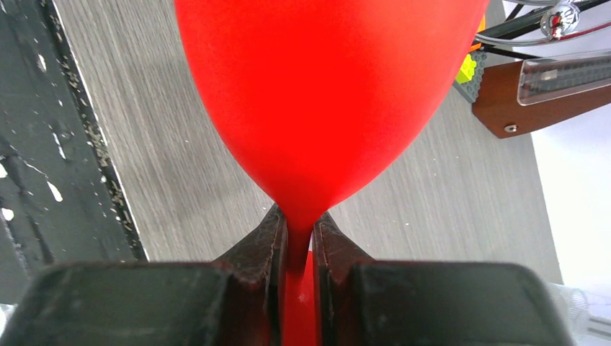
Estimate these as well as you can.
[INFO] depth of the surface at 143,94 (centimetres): 25.1
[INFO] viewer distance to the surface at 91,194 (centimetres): 22.7
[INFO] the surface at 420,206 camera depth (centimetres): 42.6
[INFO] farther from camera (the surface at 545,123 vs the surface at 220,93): surface at 545,123
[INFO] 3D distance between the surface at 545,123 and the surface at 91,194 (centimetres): 60.1
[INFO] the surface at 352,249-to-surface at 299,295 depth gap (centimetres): 2.4
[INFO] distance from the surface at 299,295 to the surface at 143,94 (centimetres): 21.9
